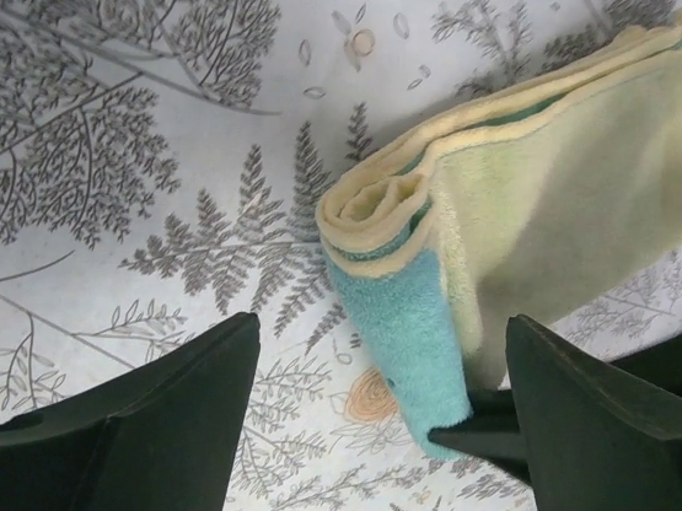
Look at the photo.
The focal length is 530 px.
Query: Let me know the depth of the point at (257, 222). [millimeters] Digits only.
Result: 179
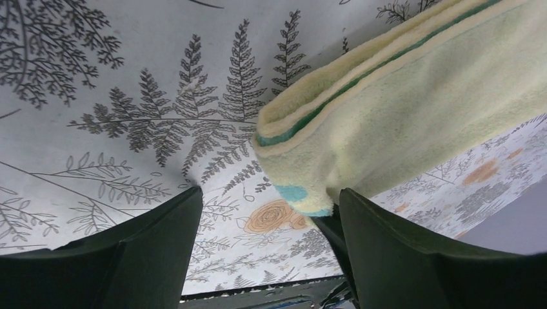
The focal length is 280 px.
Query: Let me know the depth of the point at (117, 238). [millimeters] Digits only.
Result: 80
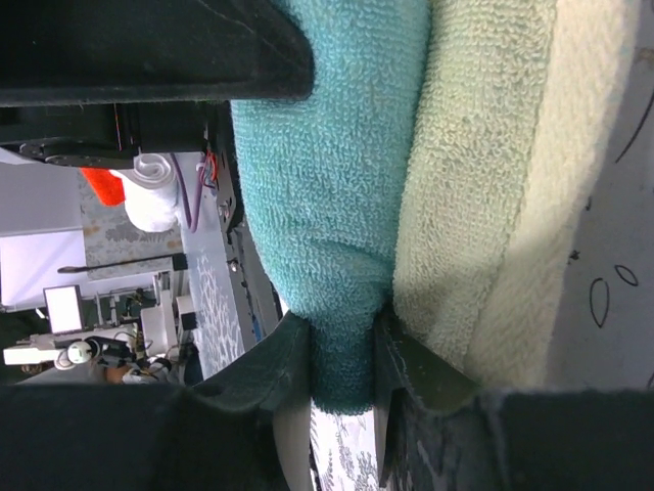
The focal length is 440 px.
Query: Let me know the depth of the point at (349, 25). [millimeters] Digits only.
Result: 94
